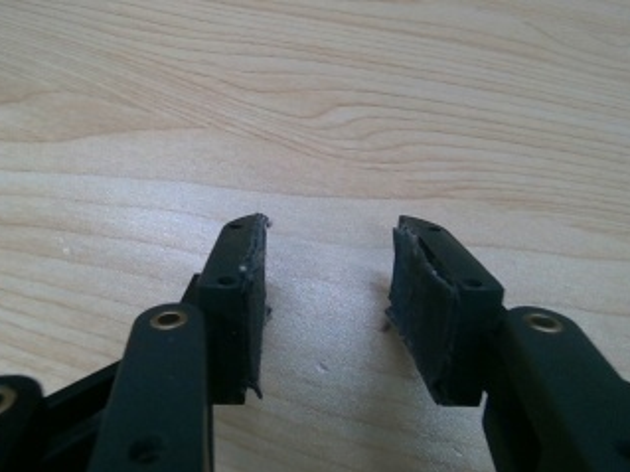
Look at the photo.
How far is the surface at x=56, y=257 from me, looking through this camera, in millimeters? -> I'd estimate 111 millimeters.
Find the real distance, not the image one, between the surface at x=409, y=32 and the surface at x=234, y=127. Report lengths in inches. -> Straight line: 3.2 inches.
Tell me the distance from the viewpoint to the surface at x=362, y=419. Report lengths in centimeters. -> 9.6 centimeters.
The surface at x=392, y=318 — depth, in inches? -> It's roughly 4.3 inches from the lens.
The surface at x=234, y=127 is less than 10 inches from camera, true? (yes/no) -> Yes.
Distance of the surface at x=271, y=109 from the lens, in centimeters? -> Somewhere near 14.2 centimeters.
